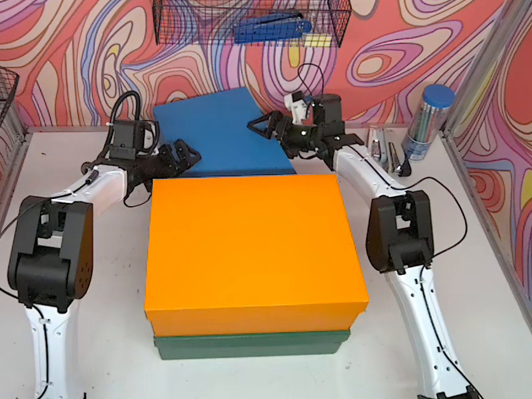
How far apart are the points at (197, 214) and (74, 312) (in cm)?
26.4
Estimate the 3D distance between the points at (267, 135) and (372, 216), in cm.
34.3
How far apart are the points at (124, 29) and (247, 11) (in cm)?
28.7
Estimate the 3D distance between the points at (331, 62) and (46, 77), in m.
0.713
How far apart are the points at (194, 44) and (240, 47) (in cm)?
11.4
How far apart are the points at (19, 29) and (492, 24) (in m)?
1.084
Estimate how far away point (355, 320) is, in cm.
73.3
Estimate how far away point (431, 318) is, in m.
0.700
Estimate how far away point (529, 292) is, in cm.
96.2
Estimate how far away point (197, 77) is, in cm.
115.3
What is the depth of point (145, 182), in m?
0.906
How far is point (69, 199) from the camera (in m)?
0.612
